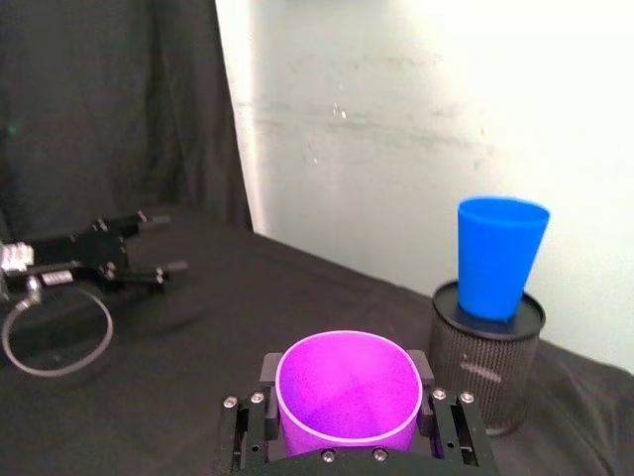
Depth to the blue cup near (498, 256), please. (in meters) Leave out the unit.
0.268
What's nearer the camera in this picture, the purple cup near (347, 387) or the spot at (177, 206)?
purple cup near (347, 387)
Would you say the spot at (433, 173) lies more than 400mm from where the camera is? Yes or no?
Yes.
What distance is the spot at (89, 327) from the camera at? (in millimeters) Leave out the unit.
453
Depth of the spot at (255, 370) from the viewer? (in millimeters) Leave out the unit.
386
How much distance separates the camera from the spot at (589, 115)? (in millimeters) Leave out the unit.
567
